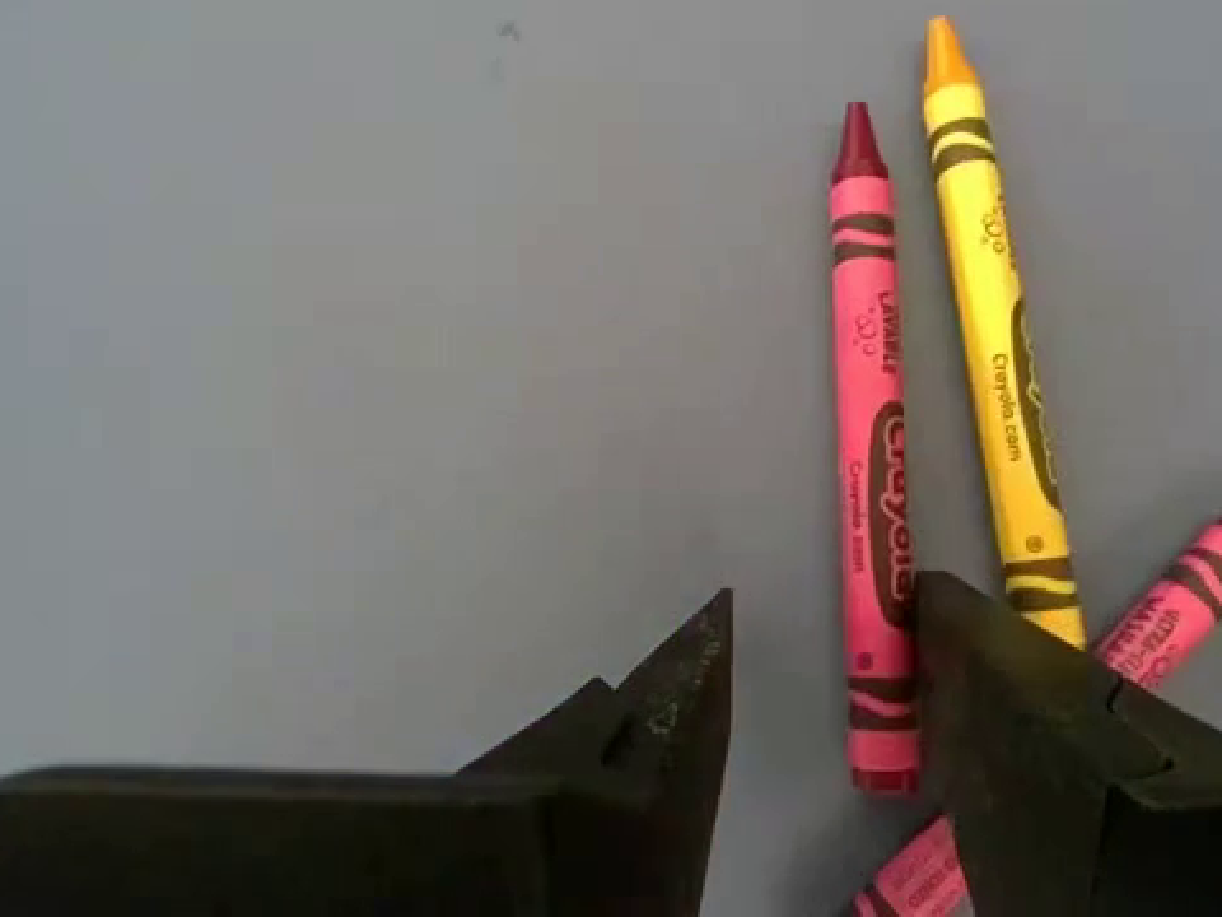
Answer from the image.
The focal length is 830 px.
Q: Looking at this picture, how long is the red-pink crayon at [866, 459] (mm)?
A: 90
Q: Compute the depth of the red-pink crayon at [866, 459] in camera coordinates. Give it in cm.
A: 10
